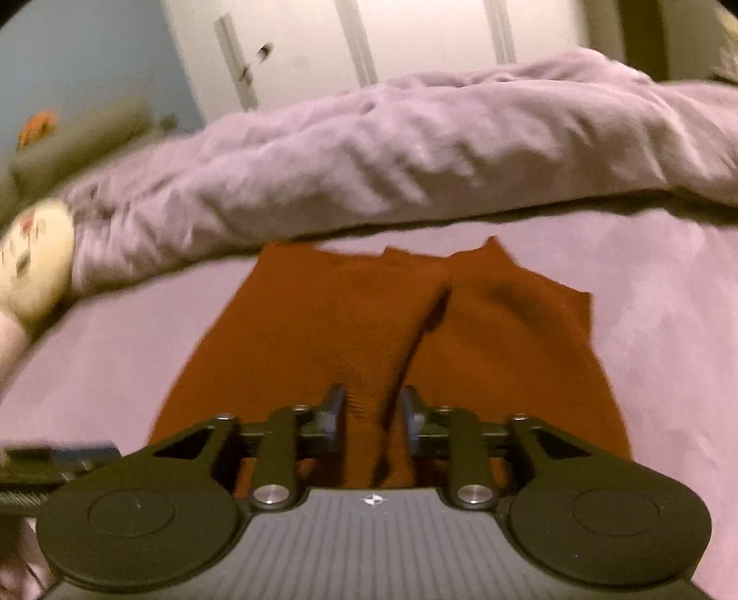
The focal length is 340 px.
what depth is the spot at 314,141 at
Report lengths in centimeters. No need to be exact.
About 37 centimeters.
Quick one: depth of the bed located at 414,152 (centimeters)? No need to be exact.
About 33 centimeters.
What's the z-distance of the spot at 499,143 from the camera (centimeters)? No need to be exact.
About 30 centimeters.
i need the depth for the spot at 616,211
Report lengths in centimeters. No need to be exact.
About 29 centimeters.
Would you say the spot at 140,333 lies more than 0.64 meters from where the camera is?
No.
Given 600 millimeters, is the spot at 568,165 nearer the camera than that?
Yes.
